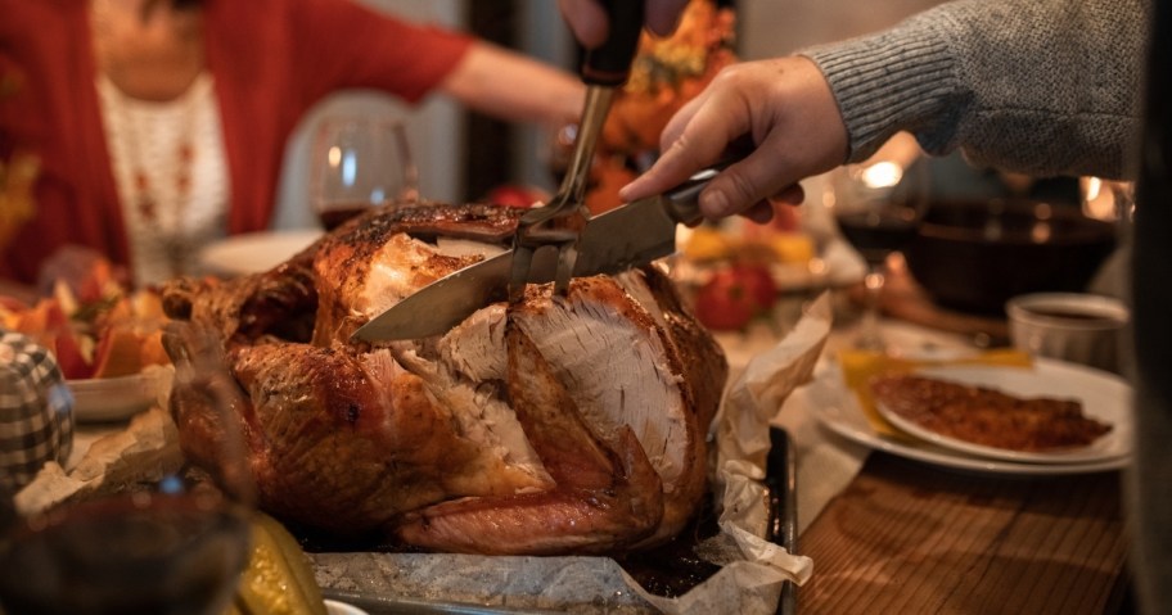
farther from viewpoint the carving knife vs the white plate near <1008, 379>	white plate
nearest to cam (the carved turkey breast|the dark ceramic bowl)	carved turkey breast
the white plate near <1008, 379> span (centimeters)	25.5
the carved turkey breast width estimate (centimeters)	21.9
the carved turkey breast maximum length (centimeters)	34.7
